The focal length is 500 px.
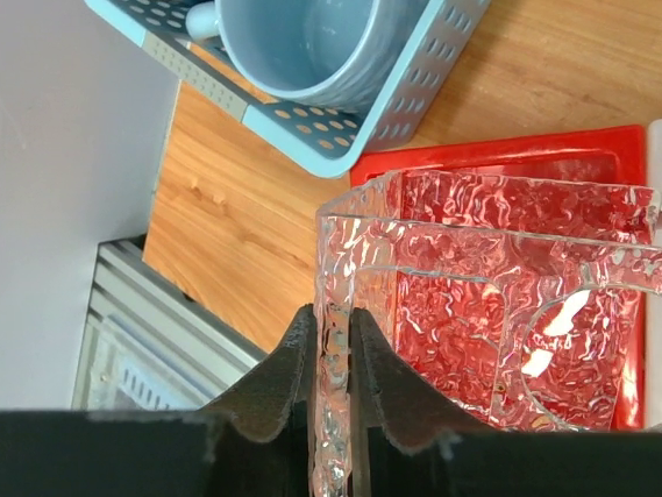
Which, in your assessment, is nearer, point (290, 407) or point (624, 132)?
point (290, 407)

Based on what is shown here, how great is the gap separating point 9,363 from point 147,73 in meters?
0.282

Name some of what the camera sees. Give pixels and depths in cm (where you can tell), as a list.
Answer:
- clear textured plastic box (536, 279)
- flat red plastic tray (490, 162): 20.2 cm

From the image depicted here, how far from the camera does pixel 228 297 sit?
399 millimetres

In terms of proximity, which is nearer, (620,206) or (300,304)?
(620,206)

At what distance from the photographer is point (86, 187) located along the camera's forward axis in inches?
16.62

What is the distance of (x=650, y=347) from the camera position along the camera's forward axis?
0.575 feet

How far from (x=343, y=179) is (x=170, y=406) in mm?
279

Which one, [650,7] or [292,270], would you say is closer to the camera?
[650,7]

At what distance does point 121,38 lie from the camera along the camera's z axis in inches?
14.88

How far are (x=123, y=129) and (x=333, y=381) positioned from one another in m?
0.366

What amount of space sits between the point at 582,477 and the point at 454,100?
0.899 ft

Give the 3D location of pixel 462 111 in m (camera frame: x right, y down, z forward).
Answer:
(0.073, -0.076, 0.281)

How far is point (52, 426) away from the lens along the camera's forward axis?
34 mm

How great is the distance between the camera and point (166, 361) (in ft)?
1.477

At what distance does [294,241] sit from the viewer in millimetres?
357

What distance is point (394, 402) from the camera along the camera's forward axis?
0.265ft

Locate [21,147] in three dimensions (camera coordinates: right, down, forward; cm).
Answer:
(-21.9, -7.1, 35.9)
